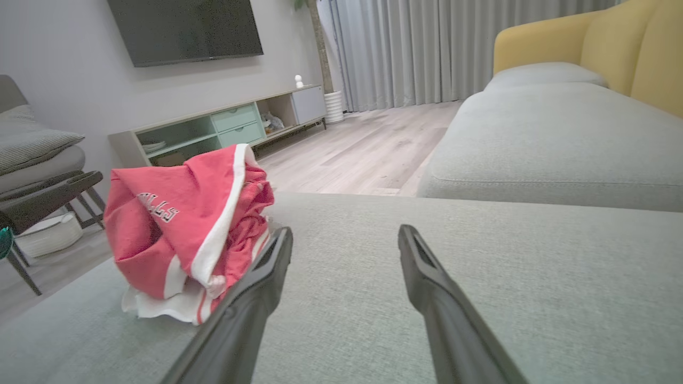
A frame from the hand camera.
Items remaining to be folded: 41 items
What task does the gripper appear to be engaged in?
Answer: Possibly handling or tidying fabric
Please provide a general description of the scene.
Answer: The photo shows a living room with pale wooden flooring, grey curtains and a screen mounted on the wall above a low cabinet. A crumpled red and white fabric item lies on a grey upholstered surface in the foreground, between a chair on the left and a yellow and grey sofa on the right. Two dark gripper fingers extend into view from the bottom edge.
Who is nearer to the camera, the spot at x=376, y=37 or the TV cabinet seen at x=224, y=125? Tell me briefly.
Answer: The TV cabinet seen at x=224, y=125.
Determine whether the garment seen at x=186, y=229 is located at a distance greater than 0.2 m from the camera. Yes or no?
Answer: Yes.
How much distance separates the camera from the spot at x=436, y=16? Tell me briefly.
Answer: 2.85 m.
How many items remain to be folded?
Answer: There are 41 items remaining to be folded.
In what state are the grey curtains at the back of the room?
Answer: Drawn shut
